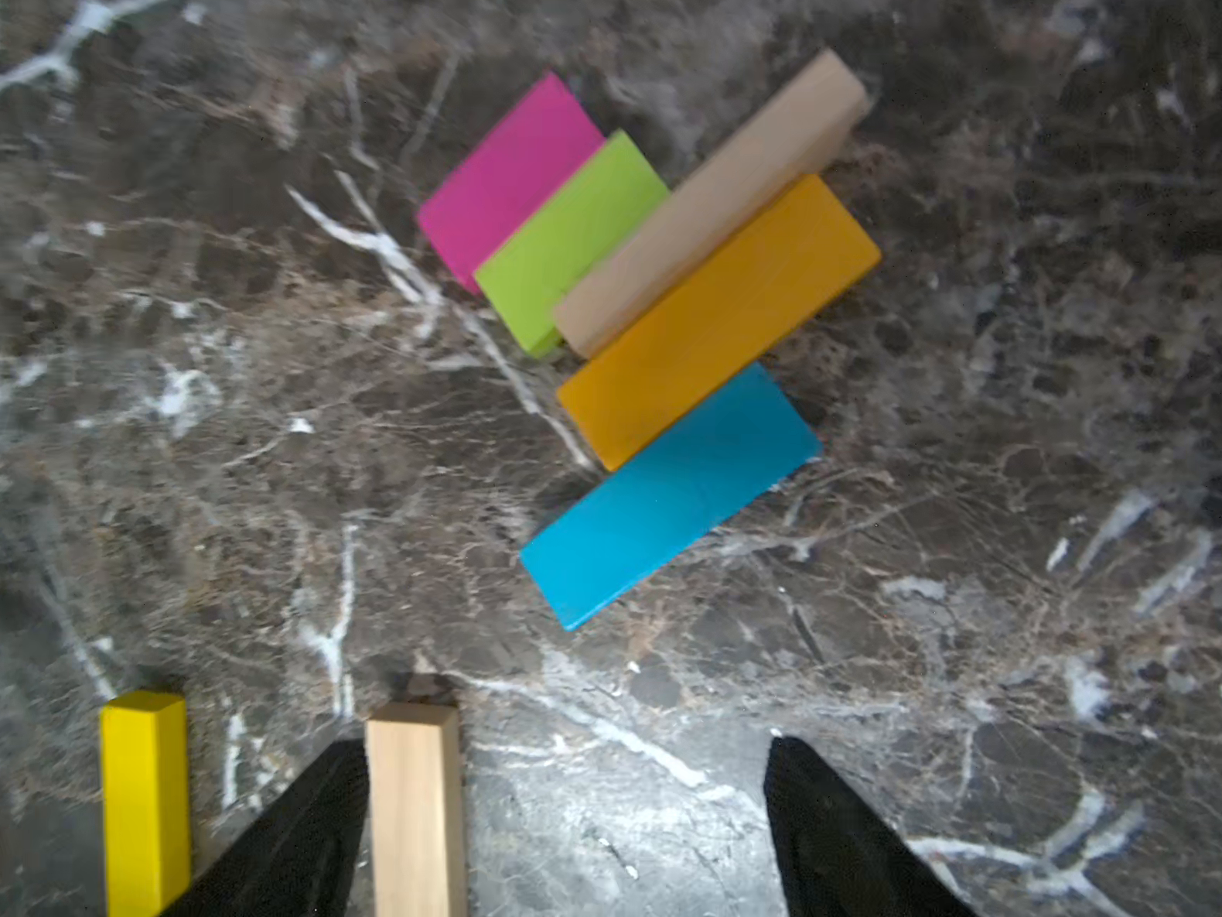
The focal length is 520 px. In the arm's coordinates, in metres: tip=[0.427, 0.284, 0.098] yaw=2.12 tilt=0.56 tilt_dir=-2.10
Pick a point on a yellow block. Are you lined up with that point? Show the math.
Yellow block: pixel (801, 251)
Spot straight below the gripper: (631, 636)
Gap right in the picture ≈ 0.050 m
Gap up in the picture ≈ 0.107 m
Picture right, in the arm's axes = (cos(yaw), sin(yaw)) = (cos(2.12), sin(2.12)) = (-0.522, 0.853)
Picture up, in the arm's axes = (-sin(yaw), cos(yaw)) = (-0.853, -0.522)
Move = gap right × picture right + gap up × picture up = 0.050 × (-0.522, 0.853) + 0.107 × (-0.853, -0.522) = (-0.117, -0.013) m
Target = tip + move = (0.427, 0.284) + (-0.117, -0.013) = (0.310, 0.271) m
Distance to move = √((-0.117)² + (-0.013)²) = 0.118 m
Lined up (within 0.02 m)? 0.118 ≥ 0.02, so no
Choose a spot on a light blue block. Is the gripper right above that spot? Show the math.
Light blue block: pixel (739, 441)
Spot straight below the gripper: (631, 636)
Gap right in the picture ≈ 0.034 m
Gap up in the picture ≈ 0.059 m
Picture right, in the arm's axes = (cos(yaw), sin(yaw)) = (cos(2.12), sin(2.12)) = (-0.522, 0.853)
Picture up, in the arm's axes = (-sin(yaw), cos(yaw)) = (-0.853, -0.522)
Move = gap right × picture right + gap up × picture up = 0.034 × (-0.522, 0.853) + 0.059 × (-0.853, -0.522) = (-0.068, -0.002) m
Target = tip + move = (0.427, 0.284) + (-0.068, -0.002) = (0.359, 0.282) m
Distance to move = √((-0.068)² + (-0.002)²) = 0.068 m
Lined up (within 0.02 m)? 0.068 ≥ 0.02, so no
